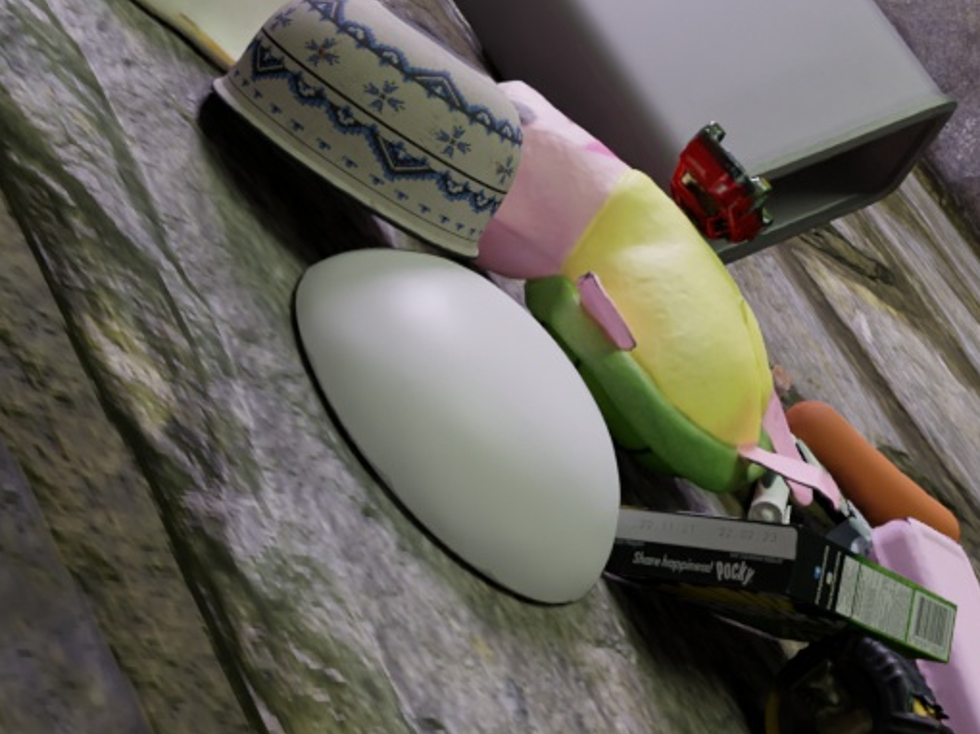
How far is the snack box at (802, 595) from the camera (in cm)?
69.5
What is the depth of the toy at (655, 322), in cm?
75.5
